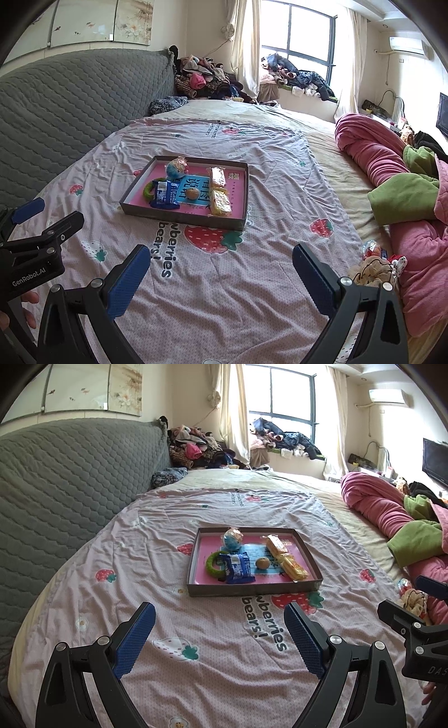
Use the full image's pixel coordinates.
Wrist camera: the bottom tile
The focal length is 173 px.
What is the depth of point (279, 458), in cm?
238.4
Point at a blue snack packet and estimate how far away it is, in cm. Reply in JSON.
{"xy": [237, 567], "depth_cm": 37.2}
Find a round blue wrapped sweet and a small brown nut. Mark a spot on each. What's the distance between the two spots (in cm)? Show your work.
Round blue wrapped sweet: pixel (233, 538), depth ≈ 44.6 cm
Small brown nut: pixel (262, 563), depth ≈ 39.9 cm
Difference across the image ≈ 9.2 cm
Depth difference = 44.6 - 39.9 = 4.7 cm
Straight-line distance = √(difference across the image² + depth difference²) = √(9.2² + 4.7²) = 10.3 cm
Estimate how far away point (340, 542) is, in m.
0.51
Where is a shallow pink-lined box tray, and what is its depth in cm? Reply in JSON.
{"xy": [252, 588], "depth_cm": 34.8}
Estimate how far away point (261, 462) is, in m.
2.39
